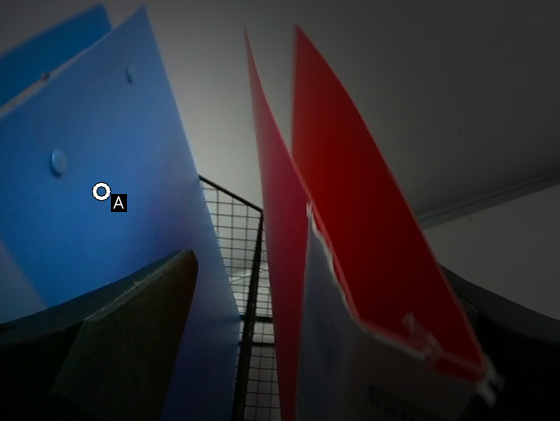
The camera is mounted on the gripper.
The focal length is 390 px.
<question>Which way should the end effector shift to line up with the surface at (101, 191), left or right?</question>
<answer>left</answer>
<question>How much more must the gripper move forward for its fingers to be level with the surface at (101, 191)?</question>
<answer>0.4 in</answer>
